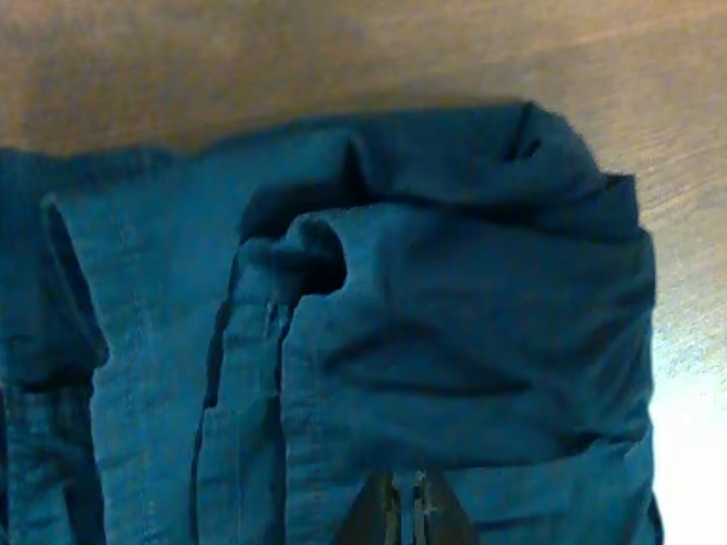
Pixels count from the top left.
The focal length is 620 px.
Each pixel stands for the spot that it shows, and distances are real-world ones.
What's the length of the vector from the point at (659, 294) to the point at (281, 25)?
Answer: 23.6 cm
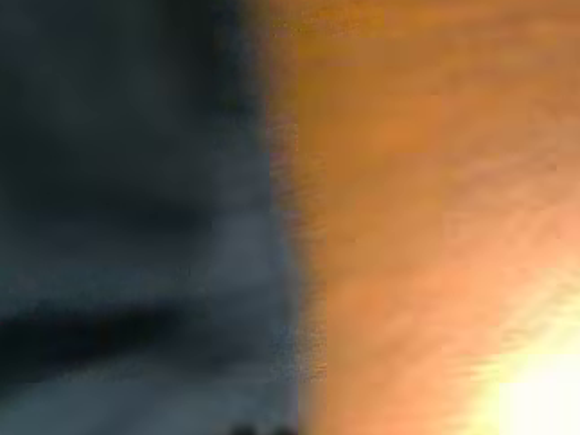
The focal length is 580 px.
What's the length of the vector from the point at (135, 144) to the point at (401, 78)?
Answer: 5.5 cm
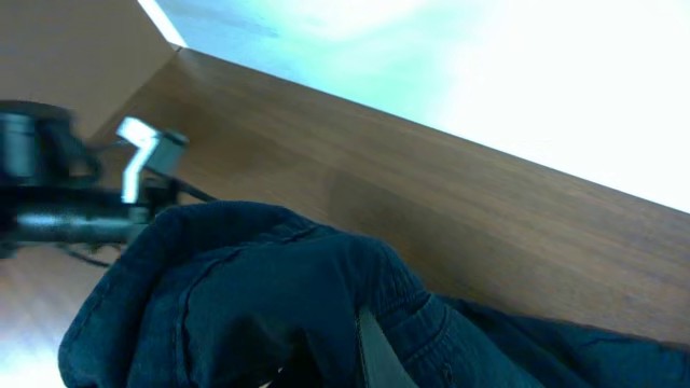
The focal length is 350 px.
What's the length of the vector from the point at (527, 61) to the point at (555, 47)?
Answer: 3.6 cm
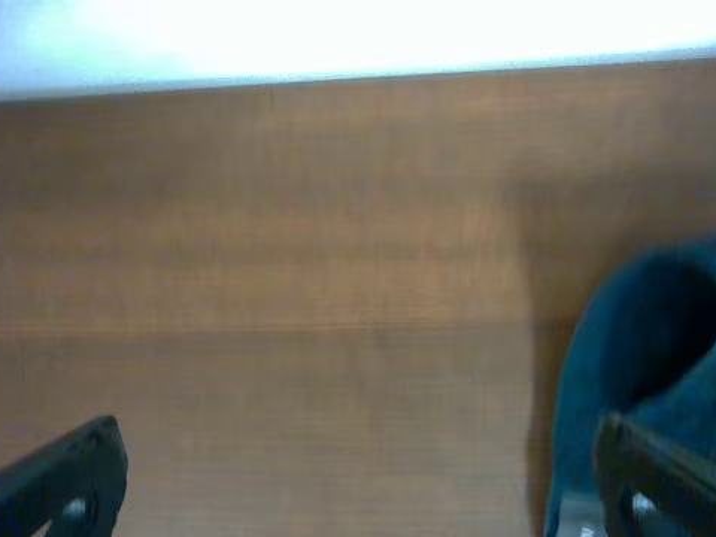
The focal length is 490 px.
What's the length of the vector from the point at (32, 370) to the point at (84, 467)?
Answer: 23.5 cm
